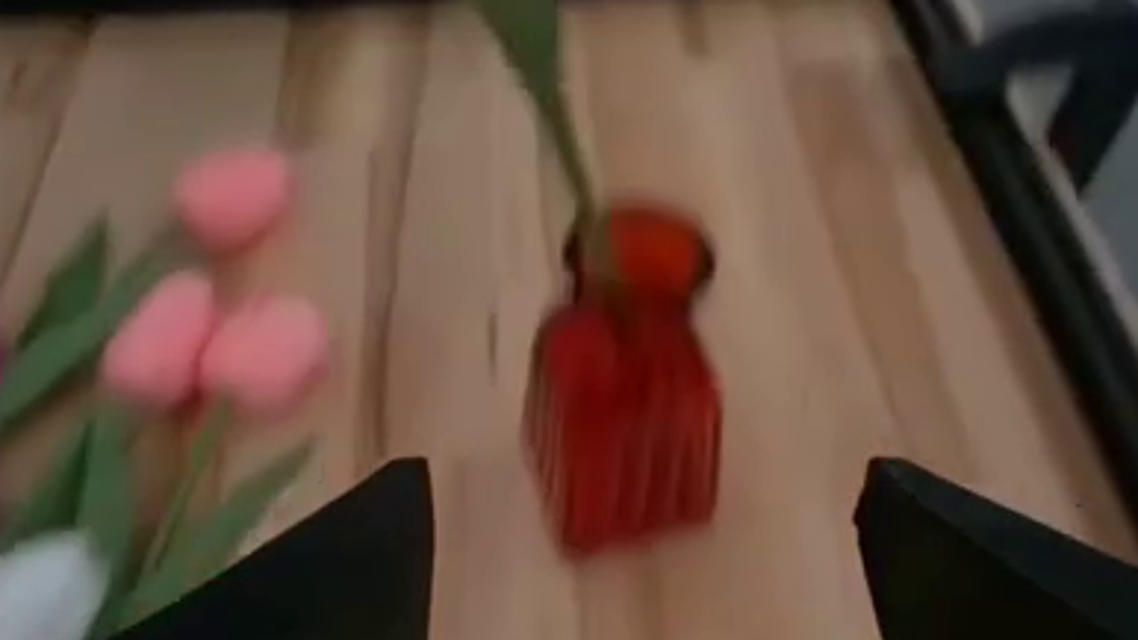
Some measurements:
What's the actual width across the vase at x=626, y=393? 5 cm
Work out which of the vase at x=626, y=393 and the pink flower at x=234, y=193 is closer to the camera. the vase
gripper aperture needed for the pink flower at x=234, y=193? 5 cm
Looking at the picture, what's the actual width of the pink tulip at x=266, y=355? 4 cm
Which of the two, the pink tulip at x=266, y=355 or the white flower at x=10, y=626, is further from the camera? the pink tulip
